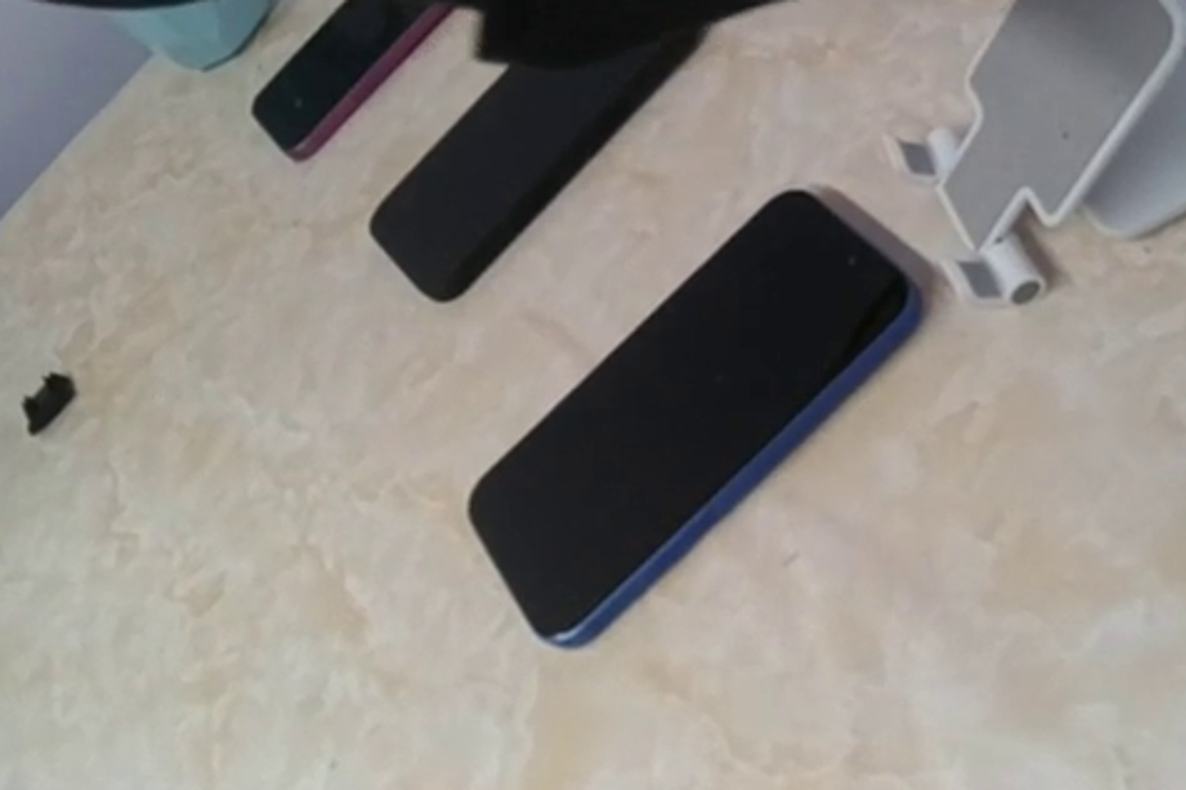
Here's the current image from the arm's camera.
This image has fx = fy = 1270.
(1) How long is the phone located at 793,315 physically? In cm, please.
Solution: The estimate for the length of the phone located at 793,315 is 14.6 cm.
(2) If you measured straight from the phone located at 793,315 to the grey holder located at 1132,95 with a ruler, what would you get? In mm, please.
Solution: Straight-line distance, the phone located at 793,315 to the grey holder located at 1132,95: 120 mm.
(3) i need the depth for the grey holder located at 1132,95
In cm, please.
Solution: The camera is separated from the grey holder located at 1132,95 by 30.4 cm.
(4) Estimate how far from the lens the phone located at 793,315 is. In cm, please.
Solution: From the viewpoint of this photo, the phone located at 793,315 is 36.9 cm away.
